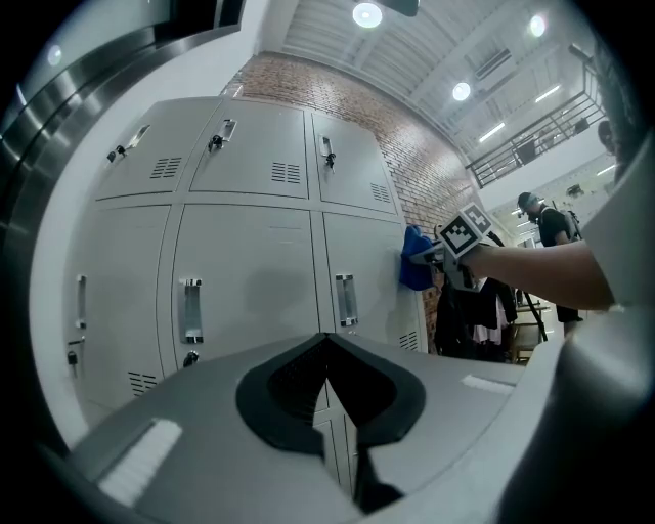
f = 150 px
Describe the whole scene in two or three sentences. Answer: A bank of pale grey metal lockers stands in front of a brick wall in a bright room with a high white ceiling. On the right, an arm reaches in beside a device with a black-and-white square marker, near a blue item and some hanging clothes. A person in a cap and dark top stands in the background, below a railed upper level.
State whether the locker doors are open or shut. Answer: They are shut.
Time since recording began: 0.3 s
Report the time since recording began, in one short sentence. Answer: The time since recording began is 0.3 s.
What's the z-distance of pixel (425, 133) from the camera, in millimetres? Answer: 2355
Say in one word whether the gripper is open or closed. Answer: Closed
Straight-line distance, the cloth at (415, 275) to pixel (197, 286), in millimetres? Answer: 462
Identify whichever of pixel (309, 329) and the cloth at (415, 275) lies farther from the camera. Answer: cloth at (415, 275)
Give the depth of pixel (197, 286) relative to the camera. Use millimetres. Answer: 218
